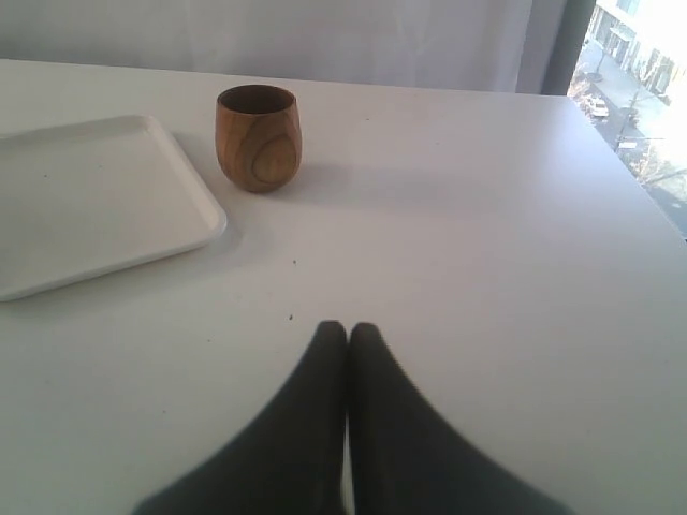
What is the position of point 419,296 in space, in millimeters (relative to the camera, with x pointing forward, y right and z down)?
(385, 56, 46)

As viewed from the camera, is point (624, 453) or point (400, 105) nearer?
point (624, 453)

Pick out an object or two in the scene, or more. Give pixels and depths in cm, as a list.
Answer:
- wooden cup (259, 138): 46.4 cm

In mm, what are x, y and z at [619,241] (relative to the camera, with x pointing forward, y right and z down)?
(456, 237, 8)

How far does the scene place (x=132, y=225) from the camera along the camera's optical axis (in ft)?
1.439

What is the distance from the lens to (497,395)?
0.316 meters

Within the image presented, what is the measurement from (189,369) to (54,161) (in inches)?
12.43

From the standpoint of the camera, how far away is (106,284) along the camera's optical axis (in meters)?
0.379

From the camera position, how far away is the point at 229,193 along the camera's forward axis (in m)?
0.492

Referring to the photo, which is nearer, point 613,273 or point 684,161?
point 613,273

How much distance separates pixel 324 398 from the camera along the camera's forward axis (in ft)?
0.275

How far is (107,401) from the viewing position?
300mm

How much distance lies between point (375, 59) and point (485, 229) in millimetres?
428

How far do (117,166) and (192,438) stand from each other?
0.324m

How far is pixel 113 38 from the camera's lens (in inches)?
30.64

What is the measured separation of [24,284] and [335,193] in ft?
0.857

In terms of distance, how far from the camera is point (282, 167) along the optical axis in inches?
19.13

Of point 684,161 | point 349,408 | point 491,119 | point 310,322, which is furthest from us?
point 684,161
